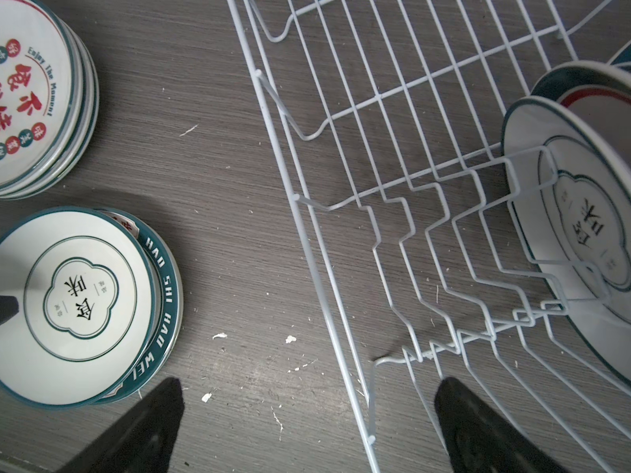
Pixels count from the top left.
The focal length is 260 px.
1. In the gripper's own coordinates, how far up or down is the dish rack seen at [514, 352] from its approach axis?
11.4 cm down
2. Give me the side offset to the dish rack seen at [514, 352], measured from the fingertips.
18.9 cm right
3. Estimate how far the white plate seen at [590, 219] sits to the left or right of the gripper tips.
17.2 cm right
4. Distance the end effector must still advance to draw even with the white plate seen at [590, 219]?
About 9.3 cm
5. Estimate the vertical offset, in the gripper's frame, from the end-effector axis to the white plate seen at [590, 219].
2.4 cm up
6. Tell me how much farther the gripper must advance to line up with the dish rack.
About 11.9 cm
